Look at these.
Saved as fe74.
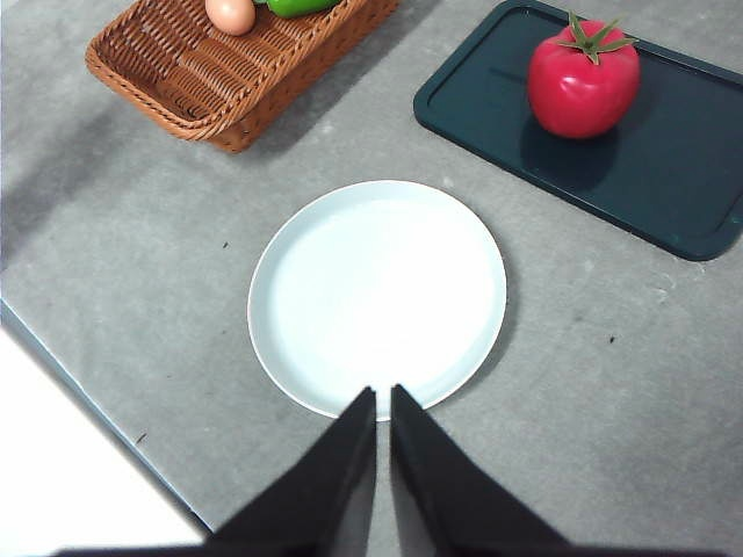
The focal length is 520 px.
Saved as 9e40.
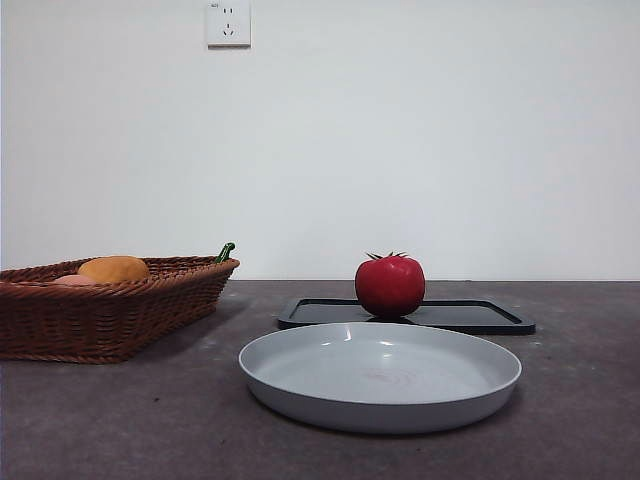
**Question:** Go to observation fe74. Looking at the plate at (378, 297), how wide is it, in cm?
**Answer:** 18.5 centimeters.

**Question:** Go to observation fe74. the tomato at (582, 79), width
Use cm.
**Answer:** 7.5 centimeters.

